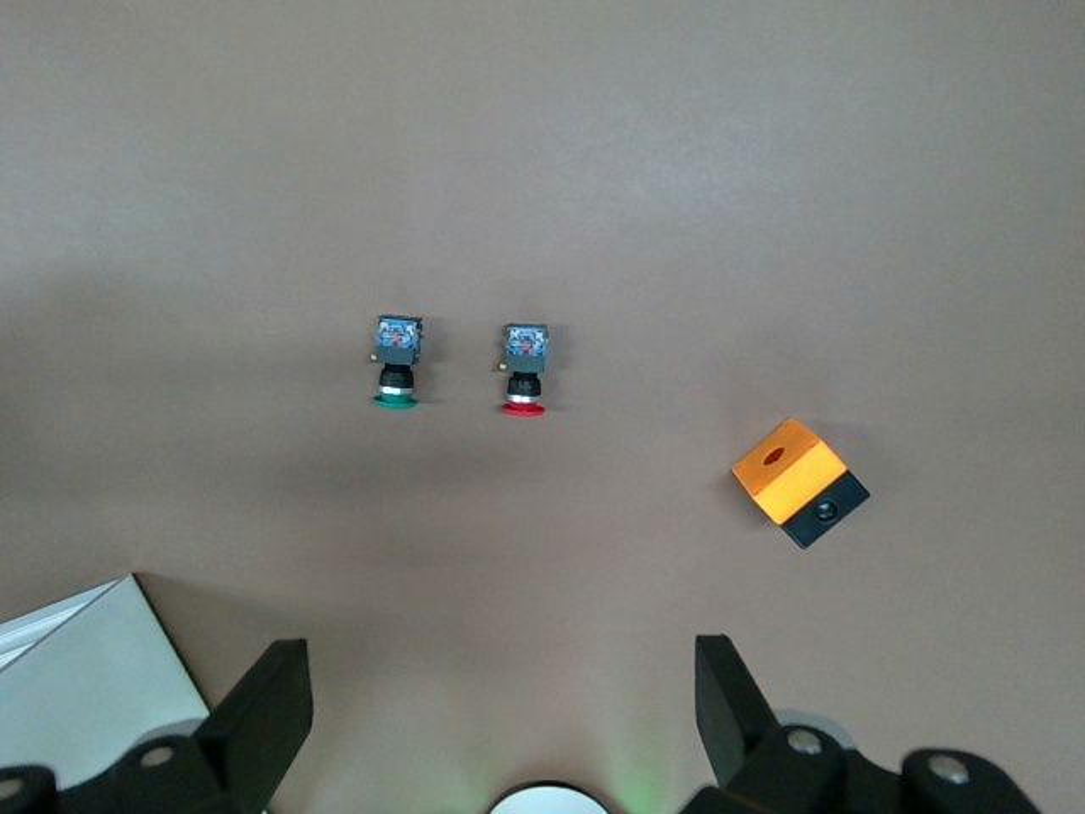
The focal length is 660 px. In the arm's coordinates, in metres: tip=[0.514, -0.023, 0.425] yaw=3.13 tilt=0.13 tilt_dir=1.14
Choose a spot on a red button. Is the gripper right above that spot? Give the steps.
Red button: pixel (524, 372)
Going straight down, the gripper lands at: (554, 365)
Error right in the image ≈ -0.025 m
Error up in the image ≈ -0.002 m
Image right, in the arm's axes = (cos(yaw), sin(yaw)) = (cos(3.13), sin(3.13)) = (-1.000, 0.012)
Image up, in the arm's axes = (-sin(yaw), cos(yaw)) = (-0.012, -1.000)
Move = error right × image right + error up × image up = -0.025 × (-1.000, 0.012) + (-0.002) × (-0.012, -1.000) = (0.025, 0.002) m
Goal = tip + move = (0.514, -0.023) + (0.025, 0.002) = (0.539, -0.021) m
Distance to move = √(0.025² + 0.002²) = 0.025 m
Lined up (within 0.02 m)? 0.025 ≥ 0.02, so no
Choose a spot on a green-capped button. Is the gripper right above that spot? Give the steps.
Green-capped button: pixel (395, 362)
Going straight down, the gripper lands at: (554, 365)
Error right in the image ≈ -0.133 m
Error up in the image ≈ 0.007 m
Image right, in the arm's axes = (cos(yaw), sin(yaw)) = (cos(3.13), sin(3.13)) = (-1.000, 0.012)
Image up, in the arm's axes = (-sin(yaw), cos(yaw)) = (-0.012, -1.000)
Move = error right × image right + error up × image up = -0.133 × (-1.000, 0.012) + 0.007 × (-0.012, -1.000) = (0.133, -0.009) m
Goal = tip + move = (0.514, -0.023) + (0.133, -0.009) = (0.647, -0.032) m
Distance to move = √(0.133² + (-0.009)²) = 0.133 m
Lined up (within 0.02 m)? 0.133 ≥ 0.02, so no
